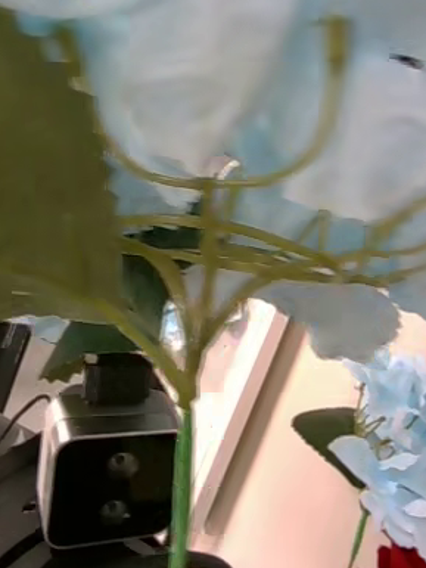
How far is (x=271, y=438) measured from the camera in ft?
2.044

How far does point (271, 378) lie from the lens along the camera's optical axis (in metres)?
0.662

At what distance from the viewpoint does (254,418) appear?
0.666 m

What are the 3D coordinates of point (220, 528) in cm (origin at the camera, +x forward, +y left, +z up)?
(64.4, -0.8, -26.6)

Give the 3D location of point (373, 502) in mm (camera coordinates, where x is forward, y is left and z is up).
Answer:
(359, -97, -131)

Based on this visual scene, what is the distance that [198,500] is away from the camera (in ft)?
2.065

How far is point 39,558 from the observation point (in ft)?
0.695

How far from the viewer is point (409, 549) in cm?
35.8

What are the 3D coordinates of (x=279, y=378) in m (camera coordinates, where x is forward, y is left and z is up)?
(0.651, -0.073, -0.104)

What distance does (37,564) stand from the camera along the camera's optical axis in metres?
0.210

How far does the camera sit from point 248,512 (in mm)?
613

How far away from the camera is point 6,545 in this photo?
0.757 ft
